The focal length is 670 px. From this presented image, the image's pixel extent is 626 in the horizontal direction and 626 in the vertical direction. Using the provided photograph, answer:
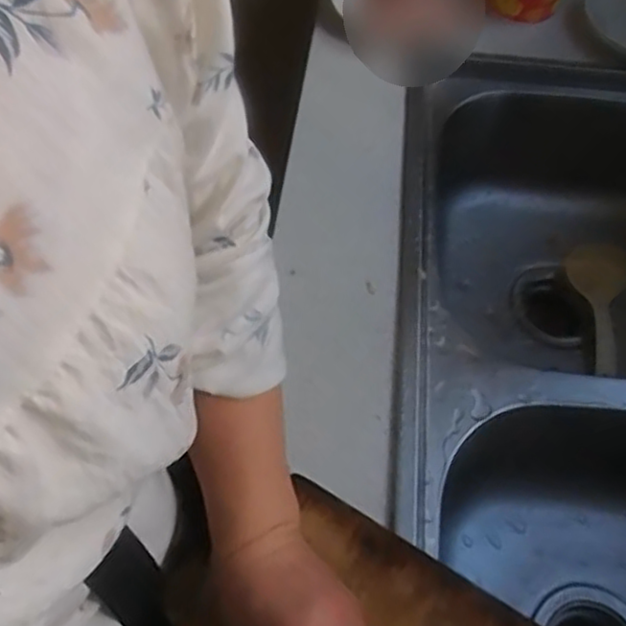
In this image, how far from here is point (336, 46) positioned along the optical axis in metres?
0.715

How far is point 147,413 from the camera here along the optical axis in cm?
26.5

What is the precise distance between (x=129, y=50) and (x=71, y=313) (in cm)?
8.7

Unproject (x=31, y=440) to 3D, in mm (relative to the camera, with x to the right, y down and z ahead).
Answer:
(-85, 37, 218)

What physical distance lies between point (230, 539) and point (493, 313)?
0.461m

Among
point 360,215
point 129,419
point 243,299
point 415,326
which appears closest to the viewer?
point 129,419

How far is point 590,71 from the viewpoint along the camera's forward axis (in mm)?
703

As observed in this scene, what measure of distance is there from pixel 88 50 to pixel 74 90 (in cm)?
1.4

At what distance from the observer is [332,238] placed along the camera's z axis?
1.930ft

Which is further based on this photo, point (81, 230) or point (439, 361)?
point (439, 361)

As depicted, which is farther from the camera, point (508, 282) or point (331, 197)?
point (508, 282)

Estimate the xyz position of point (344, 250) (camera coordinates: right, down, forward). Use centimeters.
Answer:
(2.8, -5.5, 58.1)

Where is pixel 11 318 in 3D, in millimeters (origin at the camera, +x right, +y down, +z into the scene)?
(-85, 1, 198)

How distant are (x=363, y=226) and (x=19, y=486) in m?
0.414

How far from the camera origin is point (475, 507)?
0.623 metres

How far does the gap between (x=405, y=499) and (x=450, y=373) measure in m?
0.110

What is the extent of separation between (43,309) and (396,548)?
0.995ft

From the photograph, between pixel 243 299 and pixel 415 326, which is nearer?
pixel 243 299

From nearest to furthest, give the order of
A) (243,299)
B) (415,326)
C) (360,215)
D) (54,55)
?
(54,55) < (243,299) < (415,326) < (360,215)

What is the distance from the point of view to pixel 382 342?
537 millimetres

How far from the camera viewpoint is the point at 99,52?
0.205m

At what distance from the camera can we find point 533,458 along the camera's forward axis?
637 millimetres

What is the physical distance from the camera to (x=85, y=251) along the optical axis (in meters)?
0.214
